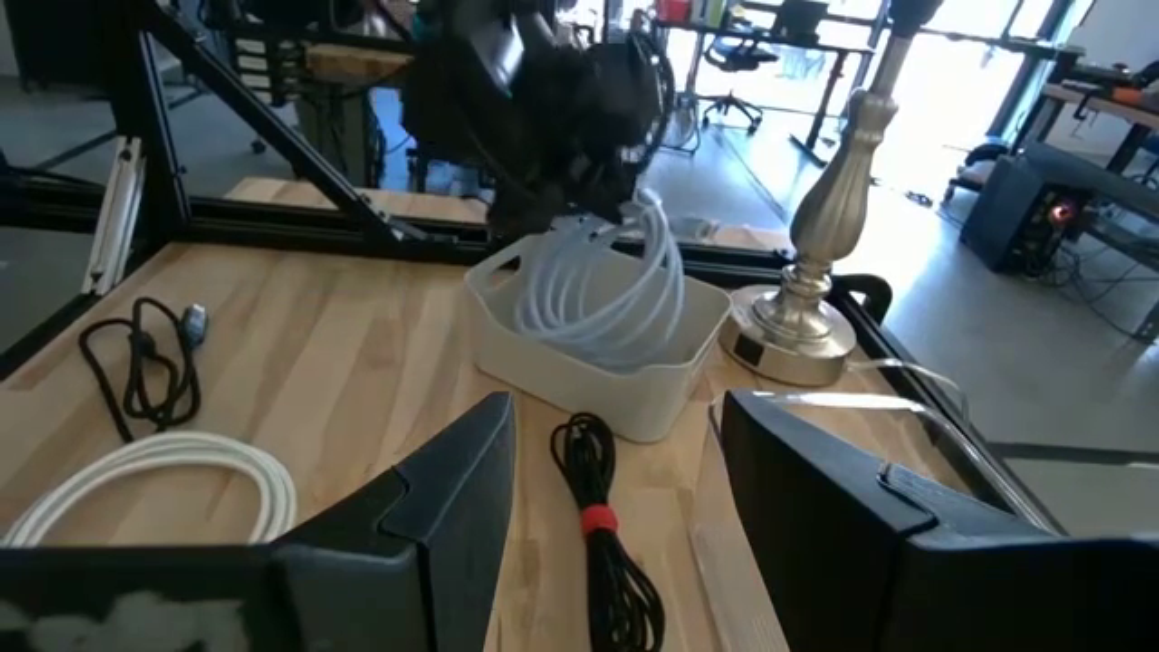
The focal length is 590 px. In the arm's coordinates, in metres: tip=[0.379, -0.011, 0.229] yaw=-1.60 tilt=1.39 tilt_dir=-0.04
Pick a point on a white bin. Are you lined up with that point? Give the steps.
White bin: at (591, 372)
Spot straight below the gripper: below the picture
Offset right in the picture ≈ 0.013 m
Offset up in the picture ≈ 0.272 m
Picture right, in the arm's axes = (cos(yaw), sin(yaw)) = (cos(-1.60), sin(-1.60)) = (-0.029, -1.000)
Picture up, in the arm's axes = (-sin(yaw), cos(yaw)) = (1.000, -0.029)
Move = offset right × picture right + offset up × picture up = 0.013 × (-0.029, -1.000) + 0.272 × (1.000, -0.029) = (0.272, -0.021) m
Goal = tip + move = (0.379, -0.011) + (0.272, -0.021) = (0.651, -0.032) m
Length of the move = √(0.272² + (-0.021)²) = 0.273 m
Lined up (within 0.02 m)? 0.273 ≥ 0.02, so no
